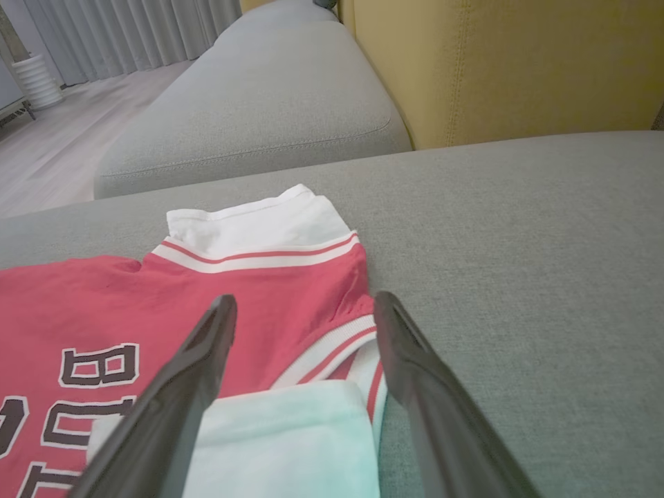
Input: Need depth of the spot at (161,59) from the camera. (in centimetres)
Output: 326.5 centimetres
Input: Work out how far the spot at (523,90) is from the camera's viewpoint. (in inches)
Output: 17.7 inches
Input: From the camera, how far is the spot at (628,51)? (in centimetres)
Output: 42.6 centimetres
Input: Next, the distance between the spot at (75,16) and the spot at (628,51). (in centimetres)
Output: 417.5 centimetres
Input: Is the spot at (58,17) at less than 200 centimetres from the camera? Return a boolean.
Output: False
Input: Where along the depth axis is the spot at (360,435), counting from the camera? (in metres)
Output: 0.142 metres
